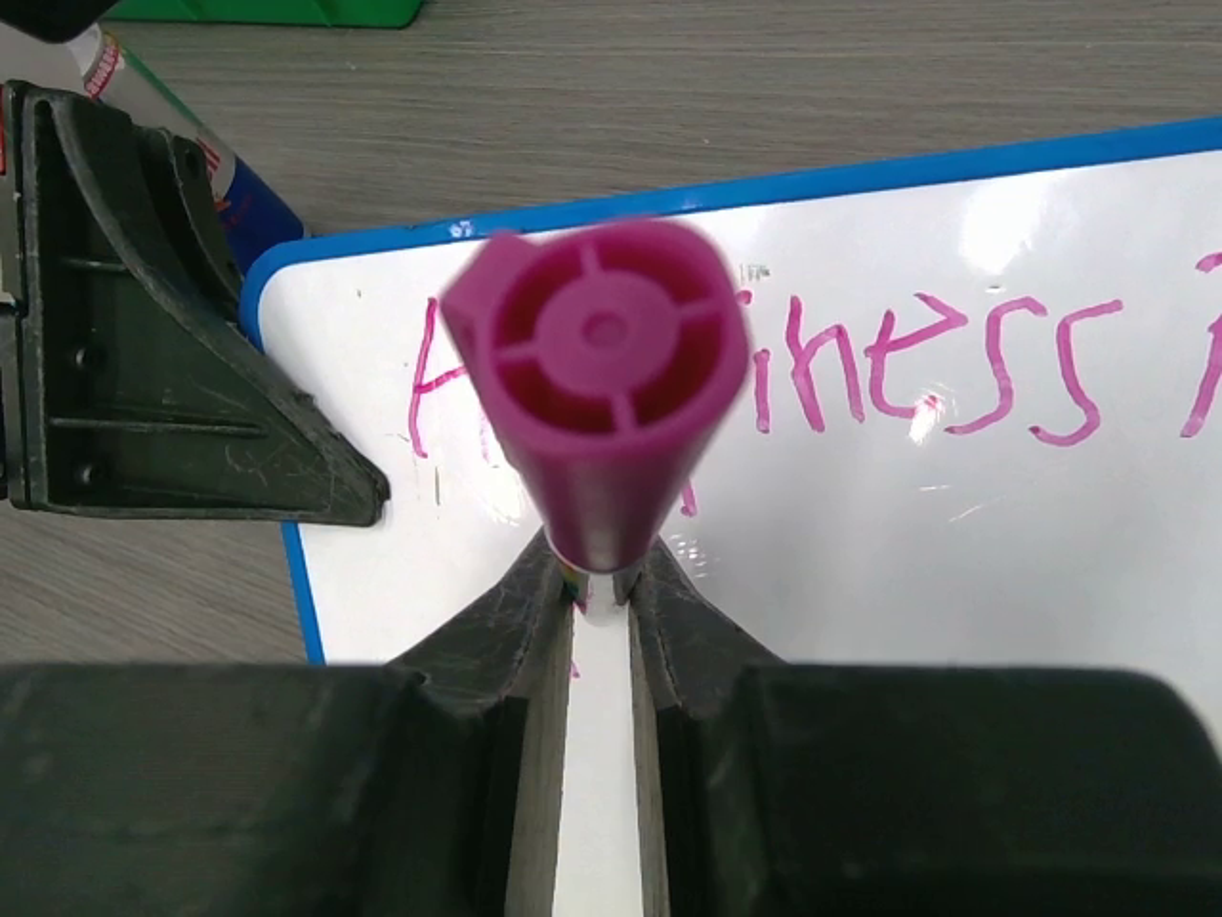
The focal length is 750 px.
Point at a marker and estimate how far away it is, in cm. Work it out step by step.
Pixel: (600, 363)
Endpoints: (496, 432), (743, 318)
Apparent size = √((743 - 496)² + (432 - 318)²) = 272 px
Real size ≈ 1.9 cm
Distance = focal length × real size / apparent size = 750 × 1.9 / 272 = 5.2 cm
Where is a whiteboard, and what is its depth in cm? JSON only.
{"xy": [955, 575], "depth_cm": 16.3}
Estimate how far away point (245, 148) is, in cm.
45.0
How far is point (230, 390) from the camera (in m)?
0.19
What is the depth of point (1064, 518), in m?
0.15
